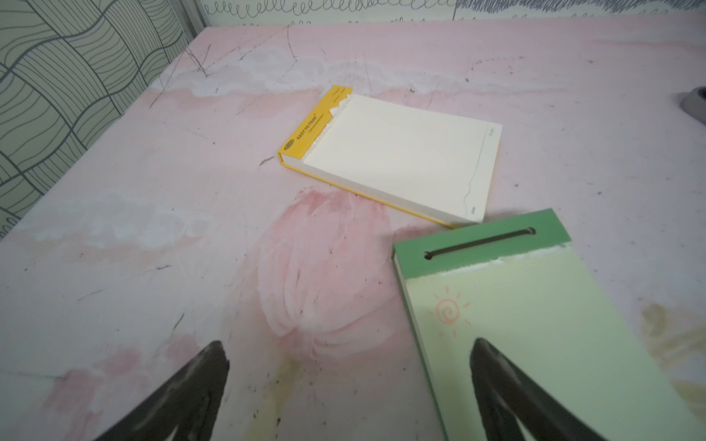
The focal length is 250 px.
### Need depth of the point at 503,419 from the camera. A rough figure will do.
8cm

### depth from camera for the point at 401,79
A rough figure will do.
25cm

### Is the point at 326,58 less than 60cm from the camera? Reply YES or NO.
YES

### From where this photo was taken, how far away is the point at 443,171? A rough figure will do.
17cm

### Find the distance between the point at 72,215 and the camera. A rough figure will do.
18cm

